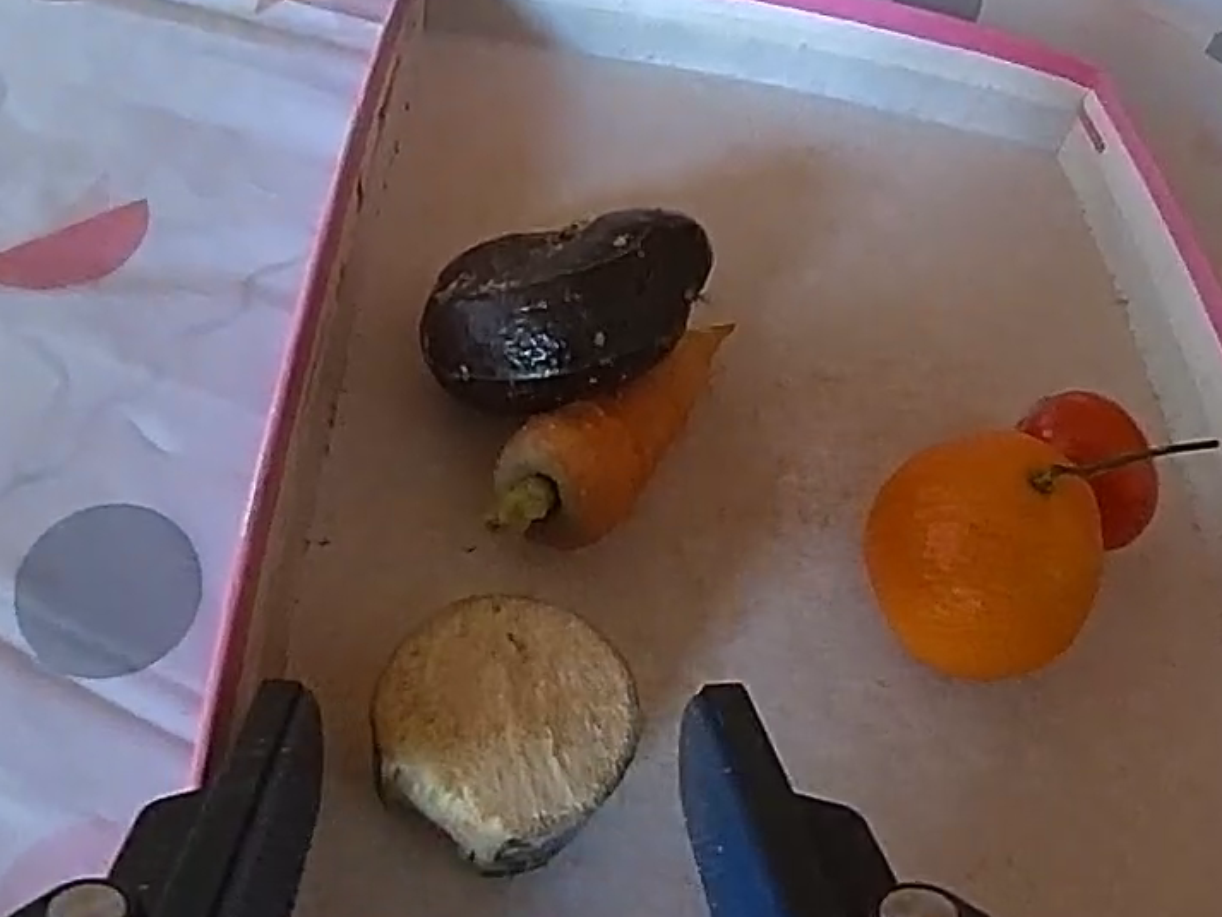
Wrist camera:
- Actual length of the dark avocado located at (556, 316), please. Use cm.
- About 4.7 centimeters.
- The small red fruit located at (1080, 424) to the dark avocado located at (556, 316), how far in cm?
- About 9.9 centimeters.
